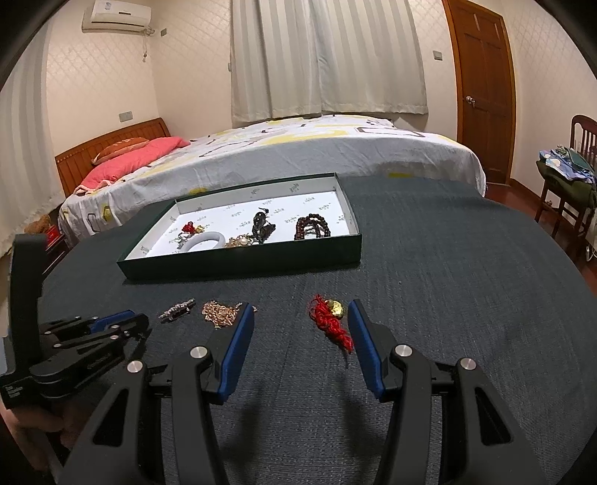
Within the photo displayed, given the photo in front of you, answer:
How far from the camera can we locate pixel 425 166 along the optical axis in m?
0.503

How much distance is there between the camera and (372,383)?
0.066 metres

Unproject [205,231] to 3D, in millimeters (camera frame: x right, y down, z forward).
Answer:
(-155, -33, 347)

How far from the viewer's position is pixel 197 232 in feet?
1.125

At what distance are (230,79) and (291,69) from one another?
0.580m

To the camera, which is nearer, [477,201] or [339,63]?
[477,201]

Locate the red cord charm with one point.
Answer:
[330, 323]

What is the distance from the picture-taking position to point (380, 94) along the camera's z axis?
144.0 centimetres

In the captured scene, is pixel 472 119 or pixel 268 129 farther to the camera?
pixel 472 119

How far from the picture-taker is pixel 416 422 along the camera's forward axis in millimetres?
40

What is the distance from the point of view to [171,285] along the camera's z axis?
24.6 centimetres

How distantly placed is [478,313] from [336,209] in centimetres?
24.5

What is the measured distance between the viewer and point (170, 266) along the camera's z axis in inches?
9.60

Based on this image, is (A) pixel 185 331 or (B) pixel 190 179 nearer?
(A) pixel 185 331

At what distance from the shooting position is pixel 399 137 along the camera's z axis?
0.489 meters

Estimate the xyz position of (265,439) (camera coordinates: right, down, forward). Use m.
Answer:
(-0.023, 0.120, 0.108)

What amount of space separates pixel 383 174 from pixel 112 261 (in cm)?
63.9

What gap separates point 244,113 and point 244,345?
208.0cm
